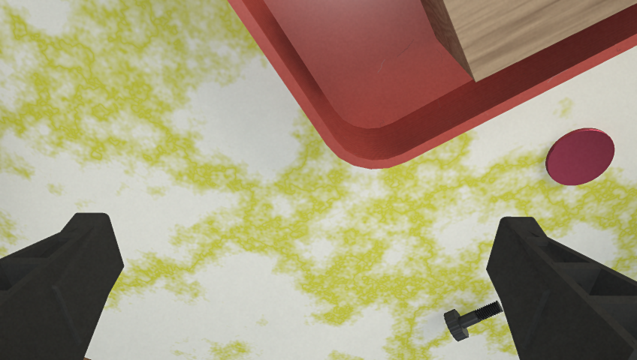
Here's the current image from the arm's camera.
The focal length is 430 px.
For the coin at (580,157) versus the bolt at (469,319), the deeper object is the bolt.
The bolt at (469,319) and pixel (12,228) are 21.7cm apart.
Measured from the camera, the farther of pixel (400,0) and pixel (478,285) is pixel (478,285).
